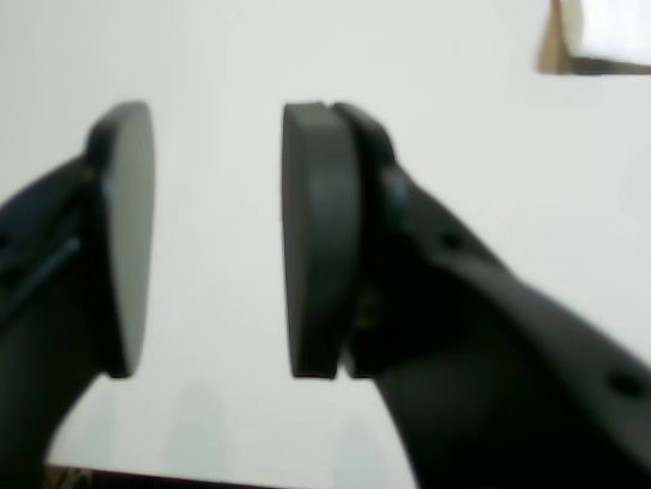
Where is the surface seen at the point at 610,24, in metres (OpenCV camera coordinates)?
(0.096, -0.075, 0.230)

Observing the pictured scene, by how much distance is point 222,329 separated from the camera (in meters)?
0.23

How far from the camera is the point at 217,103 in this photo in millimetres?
257

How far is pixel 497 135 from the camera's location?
228 mm

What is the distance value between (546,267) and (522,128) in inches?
1.88

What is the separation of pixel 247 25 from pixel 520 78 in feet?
0.36

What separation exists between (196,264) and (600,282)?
5.23 inches

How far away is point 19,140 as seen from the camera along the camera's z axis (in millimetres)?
266

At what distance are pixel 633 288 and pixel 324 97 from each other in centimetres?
11.9

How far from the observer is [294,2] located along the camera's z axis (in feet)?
0.86

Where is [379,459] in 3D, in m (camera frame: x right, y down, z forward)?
(0.015, 0.064, 0.209)

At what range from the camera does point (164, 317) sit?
0.776 feet

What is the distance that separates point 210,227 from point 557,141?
12.3 cm

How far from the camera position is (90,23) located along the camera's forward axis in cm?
27.8

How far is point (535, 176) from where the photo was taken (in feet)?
0.73

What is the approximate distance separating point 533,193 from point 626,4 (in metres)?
0.07

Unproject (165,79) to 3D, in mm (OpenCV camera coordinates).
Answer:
(-68, -70, 265)

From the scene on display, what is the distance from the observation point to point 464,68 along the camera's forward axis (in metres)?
0.24
